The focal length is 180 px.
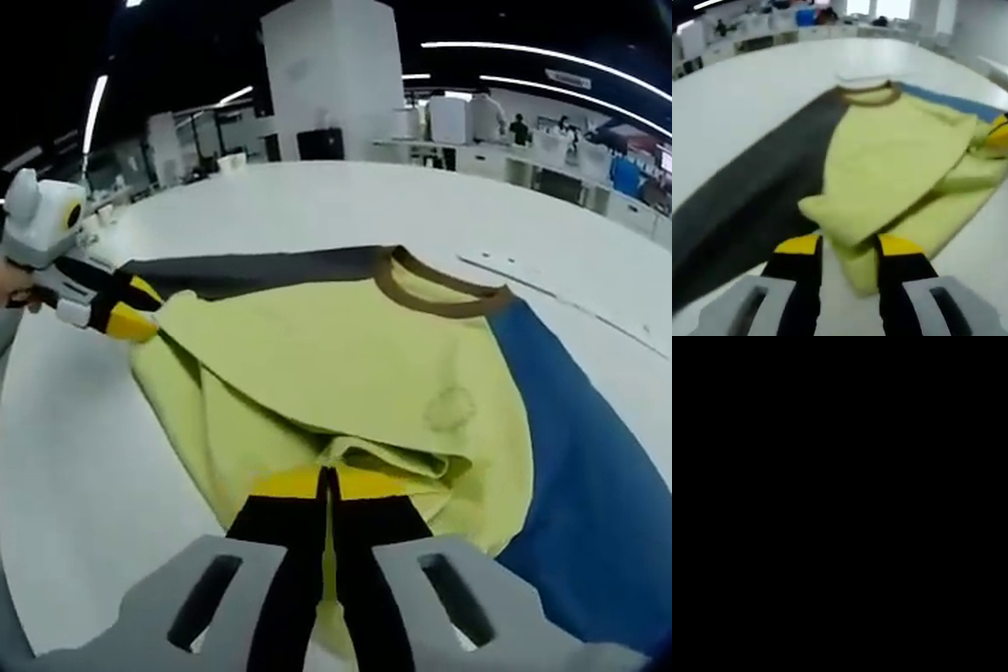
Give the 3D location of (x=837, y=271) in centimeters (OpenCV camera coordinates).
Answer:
(-0.3, 7.8, 12.1)

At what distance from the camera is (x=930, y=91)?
1.114ft

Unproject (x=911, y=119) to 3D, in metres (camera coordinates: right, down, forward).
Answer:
(0.110, -0.074, 0.256)

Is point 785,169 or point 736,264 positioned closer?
point 736,264

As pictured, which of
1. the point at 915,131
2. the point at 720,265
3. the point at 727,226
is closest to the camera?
the point at 720,265

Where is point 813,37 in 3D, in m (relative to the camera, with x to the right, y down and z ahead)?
(-0.333, -1.540, 1.745)

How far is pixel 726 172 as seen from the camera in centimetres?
17.9

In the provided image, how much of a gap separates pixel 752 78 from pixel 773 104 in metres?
0.181

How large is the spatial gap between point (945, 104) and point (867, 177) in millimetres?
265

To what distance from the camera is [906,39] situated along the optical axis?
194.3cm

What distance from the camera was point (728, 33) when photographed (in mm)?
3357

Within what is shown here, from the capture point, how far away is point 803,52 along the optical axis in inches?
21.70

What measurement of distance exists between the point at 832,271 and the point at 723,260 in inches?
3.61

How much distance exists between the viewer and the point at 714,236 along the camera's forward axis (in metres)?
0.127

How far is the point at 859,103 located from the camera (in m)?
0.280

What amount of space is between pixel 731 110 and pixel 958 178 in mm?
360

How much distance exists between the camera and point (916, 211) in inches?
5.68

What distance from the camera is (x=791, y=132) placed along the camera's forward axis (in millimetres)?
223

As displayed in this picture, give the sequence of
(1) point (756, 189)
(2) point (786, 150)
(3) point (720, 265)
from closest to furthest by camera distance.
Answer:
(3) point (720, 265) → (1) point (756, 189) → (2) point (786, 150)

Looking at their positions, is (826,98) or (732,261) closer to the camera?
(732,261)

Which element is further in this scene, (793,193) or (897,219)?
(793,193)

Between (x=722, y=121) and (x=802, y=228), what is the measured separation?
0.768ft

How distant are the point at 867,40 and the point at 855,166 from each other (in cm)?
91.6
